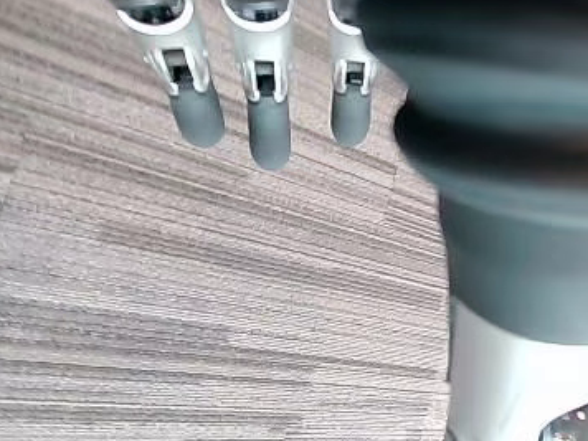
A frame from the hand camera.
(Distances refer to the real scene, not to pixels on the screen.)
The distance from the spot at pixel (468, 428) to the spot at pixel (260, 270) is 57.8 cm.
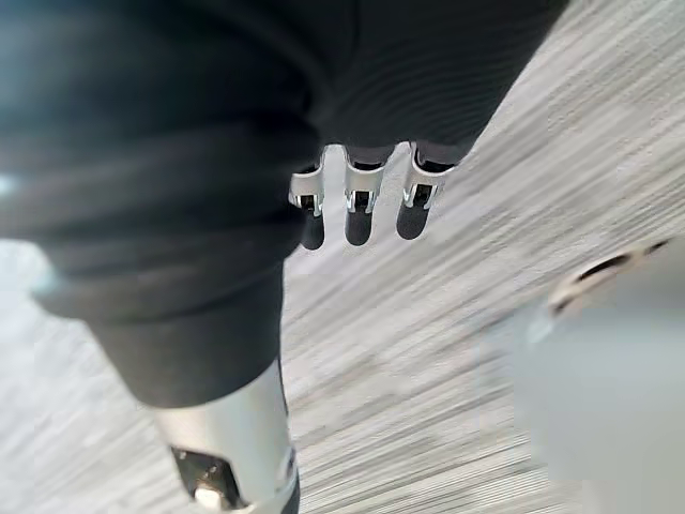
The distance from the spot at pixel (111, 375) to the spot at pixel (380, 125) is 123.7 cm.
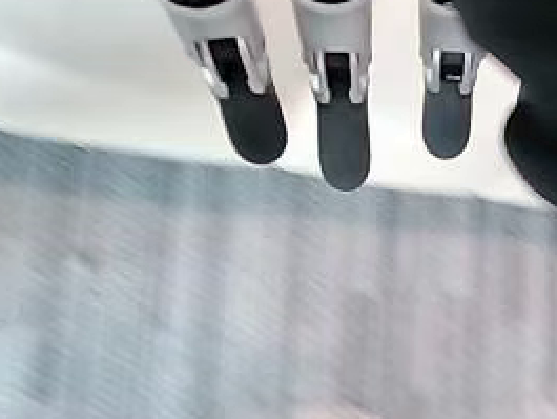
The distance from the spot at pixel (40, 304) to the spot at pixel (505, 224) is 45.5 cm.
